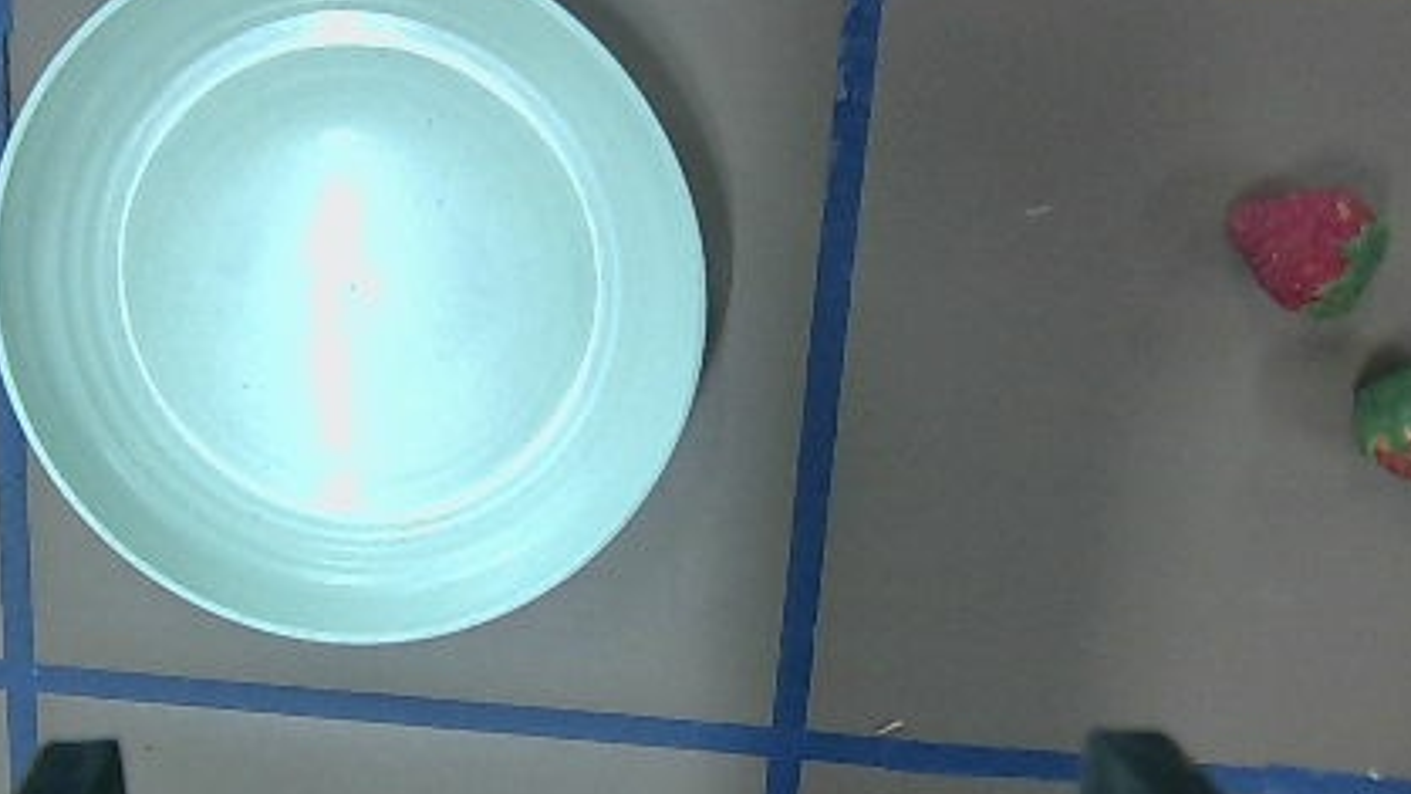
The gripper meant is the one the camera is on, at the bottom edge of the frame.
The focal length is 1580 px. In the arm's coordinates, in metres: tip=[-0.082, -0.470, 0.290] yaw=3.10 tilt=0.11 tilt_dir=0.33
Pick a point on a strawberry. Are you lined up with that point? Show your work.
Strawberry: at (1311, 244)
Where the gripper would land: (653, 281)
Gap right in the image ≈ 0.164 m
Gap up in the image ≈ 0.011 m
Image right, in the arm's axes = (cos(yaw), sin(yaw)) = (cos(3.10), sin(3.10)) = (-0.999, 0.042)
Image up, in the arm's axes = (-sin(yaw), cos(yaw)) = (-0.042, -0.999)
Move = gap right * image right + gap up * image up = 0.164 * (-0.999, 0.042) + 0.011 * (-0.042, -0.999) = (-0.164, -0.004) m
Goal = tip + move = (-0.082, -0.470) + (-0.164, -0.004) = (-0.246, -0.474) m
Length of the move = sqrt((-0.164)^2 + (-0.004)^2) = 0.164 m
Lined up (within 0.02 m)? 0.164 >= 0.02, so no
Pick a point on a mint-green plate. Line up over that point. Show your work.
Mint-green plate: at (349, 268)
Where the gripper would land: (653, 281)
Gap right in the image ≈ -0.084 m
Gap up in the image ≈ 0.002 m
Image right, in the arm's axes = (cos(yaw), sin(yaw)) = (cos(3.10), sin(3.10)) = (-0.999, 0.042)
Image up, in the arm's axes = (-sin(yaw), cos(yaw)) = (-0.042, -0.999)
Move = gap right * image right + gap up * image up = -0.084 * (-0.999, 0.042) + 0.002 * (-0.042, -0.999) = (0.084, -0.006) m
Goal = tip + move = (-0.082, -0.470) + (0.084, -0.006) = (0.002, -0.476) m
Length of the move = sqrt(0.084^2 + (-0.006)^2) = 0.084 m
Lined up before the move (within 0.02 m)? 0.084 >= 0.02, so no
